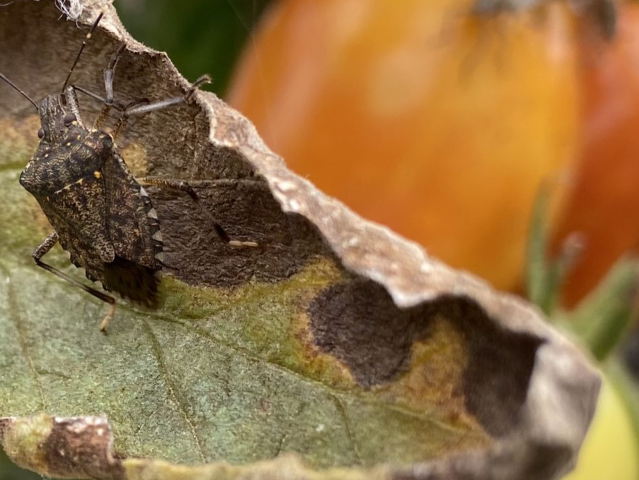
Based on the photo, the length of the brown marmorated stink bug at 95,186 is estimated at two centimetres.
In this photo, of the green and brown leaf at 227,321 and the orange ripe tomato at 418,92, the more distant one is the orange ripe tomato.
